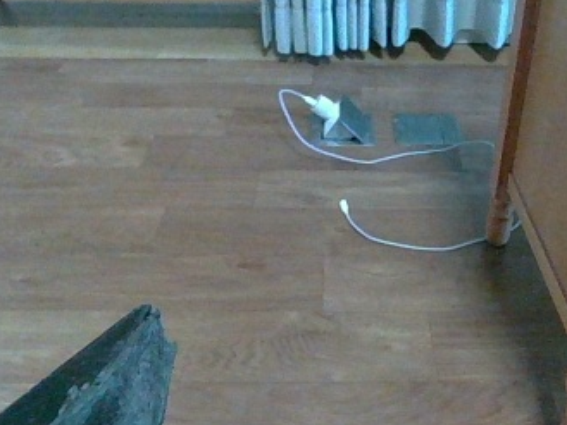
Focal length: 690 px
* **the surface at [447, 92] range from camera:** 1.36 meters
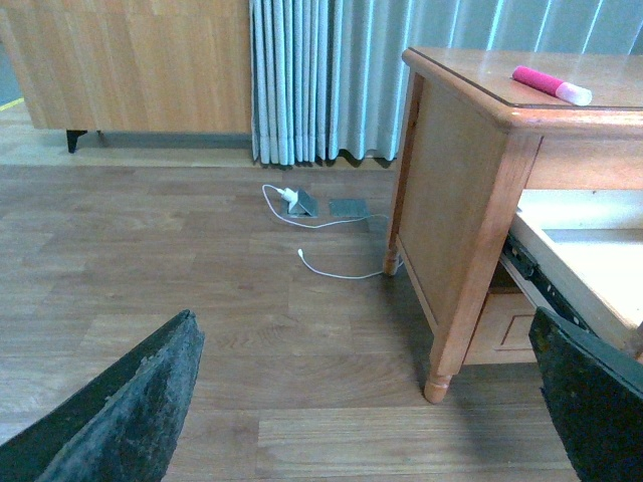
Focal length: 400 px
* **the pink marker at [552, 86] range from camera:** 0.42 meters
